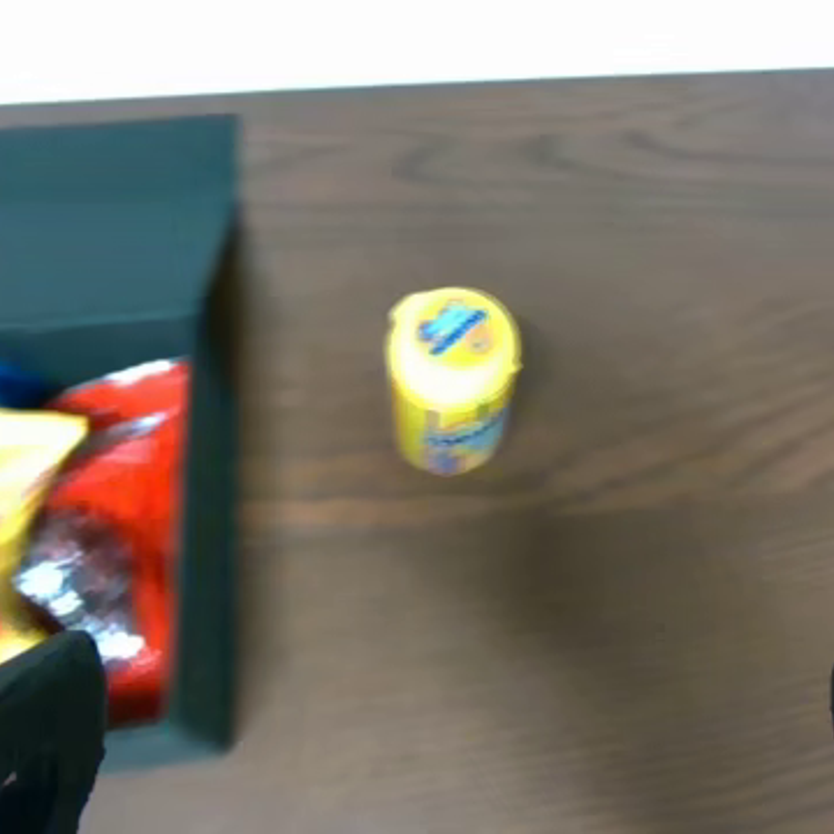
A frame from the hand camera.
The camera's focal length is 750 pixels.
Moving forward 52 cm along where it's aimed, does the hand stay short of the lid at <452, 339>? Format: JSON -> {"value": false}
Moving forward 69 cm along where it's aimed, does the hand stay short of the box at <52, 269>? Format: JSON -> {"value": false}
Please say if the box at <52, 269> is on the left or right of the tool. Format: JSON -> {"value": "left"}
